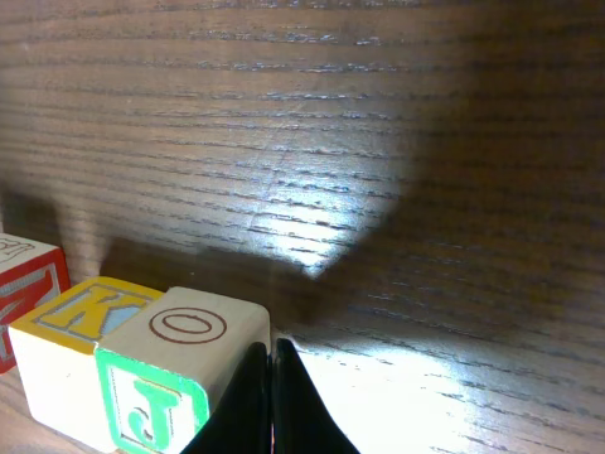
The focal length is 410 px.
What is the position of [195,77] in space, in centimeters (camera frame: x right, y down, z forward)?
(-2.3, -3.2, 8.6)

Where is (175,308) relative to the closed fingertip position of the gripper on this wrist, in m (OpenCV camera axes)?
(-0.021, -0.015, 0.002)

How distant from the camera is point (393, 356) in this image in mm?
93

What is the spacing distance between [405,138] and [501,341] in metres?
0.04

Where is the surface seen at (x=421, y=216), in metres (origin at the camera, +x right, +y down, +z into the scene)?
(0.022, -0.002, 0.080)

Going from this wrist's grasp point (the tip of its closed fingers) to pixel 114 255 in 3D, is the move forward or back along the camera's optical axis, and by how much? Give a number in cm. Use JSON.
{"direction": "forward", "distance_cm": 1.9}

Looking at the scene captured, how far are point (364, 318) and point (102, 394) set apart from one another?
6.0cm

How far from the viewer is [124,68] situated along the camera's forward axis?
92mm

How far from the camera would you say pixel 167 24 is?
8.5 cm

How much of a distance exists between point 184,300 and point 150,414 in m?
0.03

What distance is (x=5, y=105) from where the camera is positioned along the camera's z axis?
0.11 metres

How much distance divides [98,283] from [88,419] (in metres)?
0.04

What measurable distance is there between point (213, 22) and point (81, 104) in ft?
0.14

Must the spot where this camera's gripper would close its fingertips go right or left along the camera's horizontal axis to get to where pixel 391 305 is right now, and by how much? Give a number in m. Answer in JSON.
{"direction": "right", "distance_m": 0.028}

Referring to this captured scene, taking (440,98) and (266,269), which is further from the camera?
(266,269)

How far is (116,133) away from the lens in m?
0.10

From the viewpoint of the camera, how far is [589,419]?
8.2 centimetres

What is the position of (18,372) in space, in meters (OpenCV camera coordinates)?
(-0.118, 0.061, 0.158)

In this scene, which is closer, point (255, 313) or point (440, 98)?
point (440, 98)

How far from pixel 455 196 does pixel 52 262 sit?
11.3cm

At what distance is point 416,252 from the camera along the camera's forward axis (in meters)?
0.08

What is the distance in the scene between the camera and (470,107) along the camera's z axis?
0.234 ft

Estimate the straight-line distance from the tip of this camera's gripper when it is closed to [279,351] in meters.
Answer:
0.01

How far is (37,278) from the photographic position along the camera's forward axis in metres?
0.11
